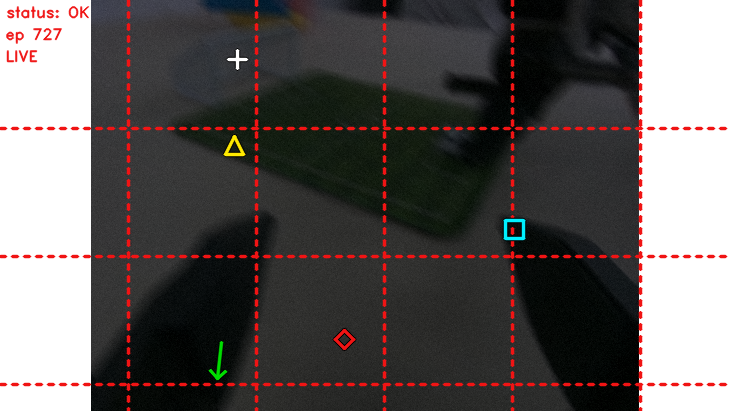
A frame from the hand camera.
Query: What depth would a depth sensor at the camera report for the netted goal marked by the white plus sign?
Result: 350 millimetres
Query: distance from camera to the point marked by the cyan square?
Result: 95 millimetres
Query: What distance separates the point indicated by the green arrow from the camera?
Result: 64 millimetres
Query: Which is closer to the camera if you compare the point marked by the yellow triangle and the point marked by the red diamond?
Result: the point marked by the red diamond
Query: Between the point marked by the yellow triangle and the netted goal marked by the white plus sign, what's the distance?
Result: 159 millimetres
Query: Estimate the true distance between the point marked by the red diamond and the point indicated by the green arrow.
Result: 66 millimetres
